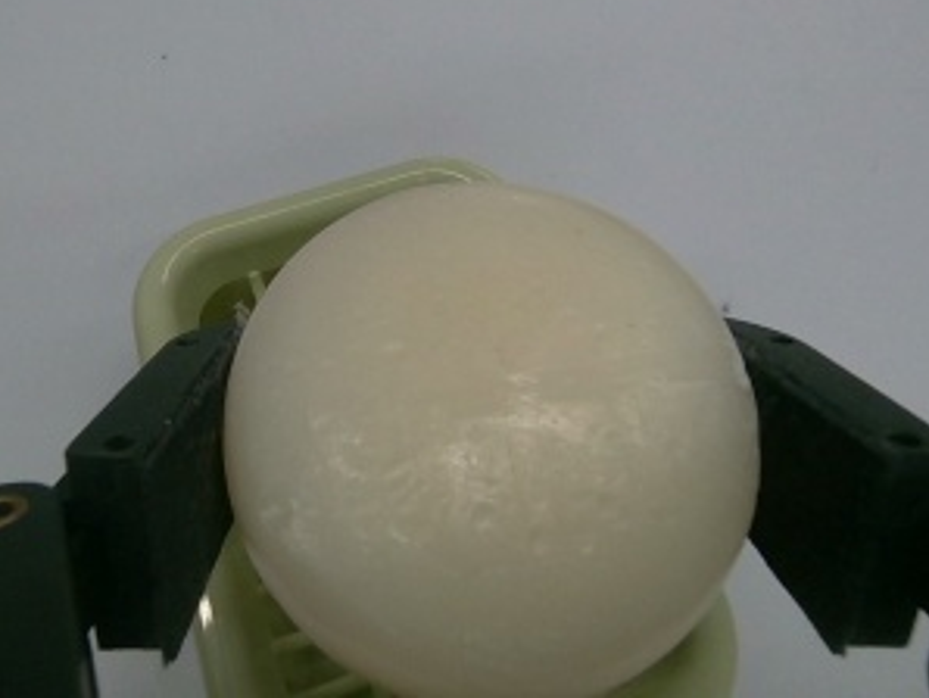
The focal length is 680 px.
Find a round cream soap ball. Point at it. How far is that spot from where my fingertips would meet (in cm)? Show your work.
Where the fingertips would meet: pixel (463, 369), depth ≈ 11.4 cm
Round cream soap ball: pixel (494, 431), depth ≈ 7.0 cm
Ahead = object depth − fingertip depth = 7.0 − 11.4 = -4.4 cm
Right of the fingertips ≈ 0.0 cm
Down from the fingertips ≈ 0.4 cm
Distance = √(ahead² + right² + down²) = √((-4.4)² + 0.0² + 0.4²) = 4.4 cm
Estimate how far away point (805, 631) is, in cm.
13.8
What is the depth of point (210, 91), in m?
0.204
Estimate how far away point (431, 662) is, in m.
0.066
